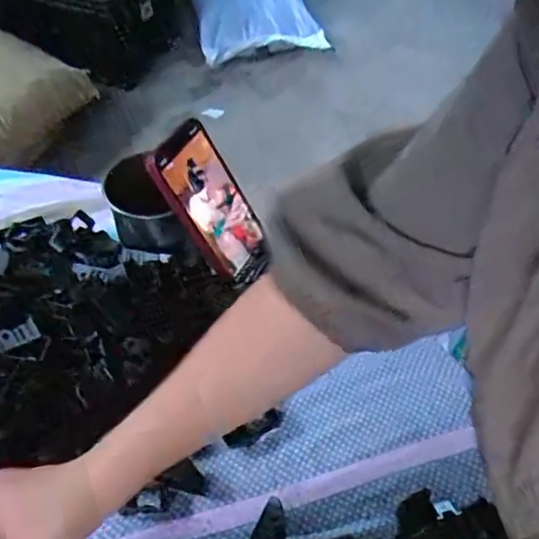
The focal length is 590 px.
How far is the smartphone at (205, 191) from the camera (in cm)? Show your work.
Edge pixels: (169, 136), (255, 280)
Real size across the view ≈ 15.4 cm
Size in the image = √((255 − 169)² + (280 − 136)²) = 168 px
Depth = focal length × real size ÷ size in the image = 590 × 15.4 ÷ 168 = 54.1 cm
